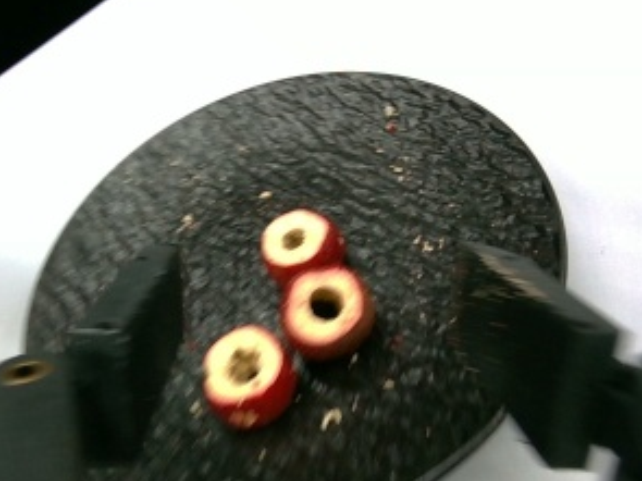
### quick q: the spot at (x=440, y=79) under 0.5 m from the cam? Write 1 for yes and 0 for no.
1

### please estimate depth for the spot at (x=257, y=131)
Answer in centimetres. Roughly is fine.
24

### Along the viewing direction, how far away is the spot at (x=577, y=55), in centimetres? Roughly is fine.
24

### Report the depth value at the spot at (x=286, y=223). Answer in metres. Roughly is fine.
0.18

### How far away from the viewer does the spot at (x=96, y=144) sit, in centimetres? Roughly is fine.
30

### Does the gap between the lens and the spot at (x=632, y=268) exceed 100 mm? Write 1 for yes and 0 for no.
1

